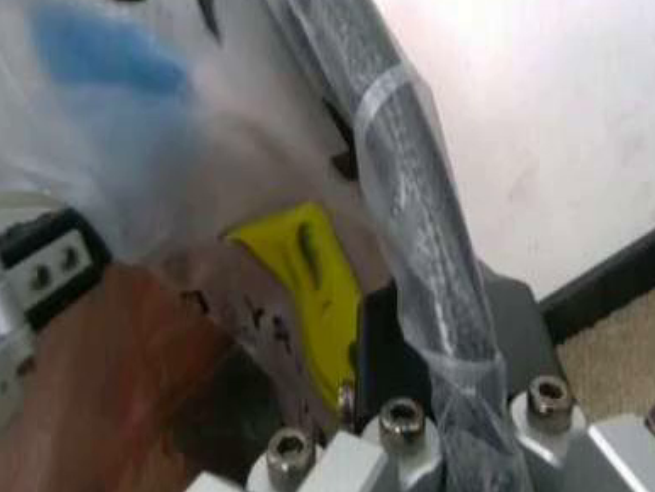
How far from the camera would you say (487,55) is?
41.5 cm

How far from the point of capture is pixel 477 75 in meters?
0.421

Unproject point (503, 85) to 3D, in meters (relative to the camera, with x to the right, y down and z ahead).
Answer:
(0.139, -0.095, 0.428)

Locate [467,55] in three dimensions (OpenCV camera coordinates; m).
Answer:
(0.107, -0.109, 0.413)

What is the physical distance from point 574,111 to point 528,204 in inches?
2.76

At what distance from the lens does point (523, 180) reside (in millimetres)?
464

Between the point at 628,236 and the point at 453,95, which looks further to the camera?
the point at 628,236

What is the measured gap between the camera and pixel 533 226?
0.486 meters

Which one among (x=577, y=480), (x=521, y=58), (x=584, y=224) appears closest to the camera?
(x=577, y=480)

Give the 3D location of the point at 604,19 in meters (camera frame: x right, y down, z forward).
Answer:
(0.219, -0.134, 0.419)

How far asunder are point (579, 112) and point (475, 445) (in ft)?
1.381

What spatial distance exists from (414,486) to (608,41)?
1.409 ft

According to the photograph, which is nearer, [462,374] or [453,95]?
[462,374]

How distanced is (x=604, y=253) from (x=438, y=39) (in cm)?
24.7

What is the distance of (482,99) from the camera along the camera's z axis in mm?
429

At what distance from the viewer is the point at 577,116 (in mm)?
448

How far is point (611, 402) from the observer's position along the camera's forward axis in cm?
48.3

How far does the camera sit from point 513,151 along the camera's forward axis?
45.2cm

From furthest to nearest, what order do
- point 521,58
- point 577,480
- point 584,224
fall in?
point 584,224 > point 521,58 > point 577,480

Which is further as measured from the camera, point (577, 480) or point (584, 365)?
point (584, 365)

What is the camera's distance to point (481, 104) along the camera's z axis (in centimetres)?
43.0

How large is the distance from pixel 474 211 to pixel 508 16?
0.410ft

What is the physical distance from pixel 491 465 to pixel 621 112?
17.62 inches
